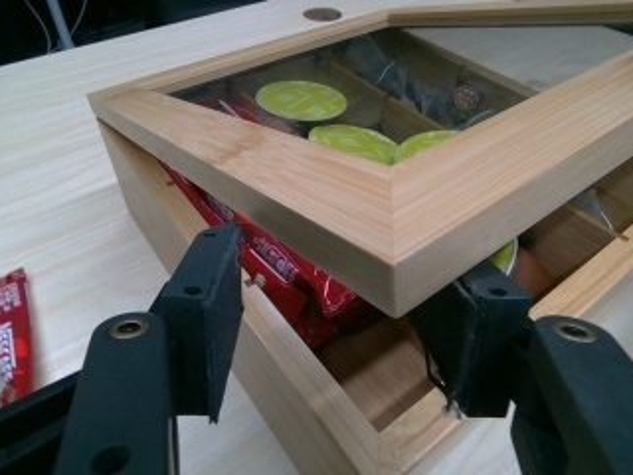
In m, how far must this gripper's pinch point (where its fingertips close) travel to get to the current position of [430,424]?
0.058

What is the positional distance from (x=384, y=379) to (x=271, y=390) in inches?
2.82

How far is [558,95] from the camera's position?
11.1 cm

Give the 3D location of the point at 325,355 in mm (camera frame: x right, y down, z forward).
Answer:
(4, 59, 217)

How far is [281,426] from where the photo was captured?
6.84 inches

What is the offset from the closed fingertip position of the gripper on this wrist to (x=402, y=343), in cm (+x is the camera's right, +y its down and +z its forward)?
(4.1, 4.7, 10.9)

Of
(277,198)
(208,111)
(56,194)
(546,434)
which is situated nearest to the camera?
(546,434)

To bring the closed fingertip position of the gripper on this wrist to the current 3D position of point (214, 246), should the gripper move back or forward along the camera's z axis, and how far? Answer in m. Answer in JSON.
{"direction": "back", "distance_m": 0.025}

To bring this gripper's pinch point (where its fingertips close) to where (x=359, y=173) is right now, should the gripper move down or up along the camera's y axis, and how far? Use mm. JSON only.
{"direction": "up", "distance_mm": 21}

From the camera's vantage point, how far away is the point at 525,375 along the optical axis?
71mm

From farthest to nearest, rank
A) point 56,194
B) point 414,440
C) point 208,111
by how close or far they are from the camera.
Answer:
point 56,194 → point 208,111 → point 414,440

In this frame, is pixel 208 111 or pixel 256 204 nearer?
pixel 256 204

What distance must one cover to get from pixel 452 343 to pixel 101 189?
0.952ft

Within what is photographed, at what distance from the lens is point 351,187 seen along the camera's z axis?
88mm

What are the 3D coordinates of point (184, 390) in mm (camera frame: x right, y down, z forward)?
(-23, 27, 73)

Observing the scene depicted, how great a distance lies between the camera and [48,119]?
14.20 inches

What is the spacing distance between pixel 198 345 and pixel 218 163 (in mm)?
52

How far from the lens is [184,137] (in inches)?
5.60

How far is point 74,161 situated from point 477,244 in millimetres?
331

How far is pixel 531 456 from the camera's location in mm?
65

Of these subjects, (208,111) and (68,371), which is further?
(68,371)

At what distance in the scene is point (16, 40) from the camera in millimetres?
1475

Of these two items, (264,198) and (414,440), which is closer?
(264,198)

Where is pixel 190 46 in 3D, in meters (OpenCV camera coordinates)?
(-0.141, -0.214, 0.472)

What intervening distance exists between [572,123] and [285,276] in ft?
0.354

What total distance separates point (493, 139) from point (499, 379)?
50mm

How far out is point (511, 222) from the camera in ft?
0.279
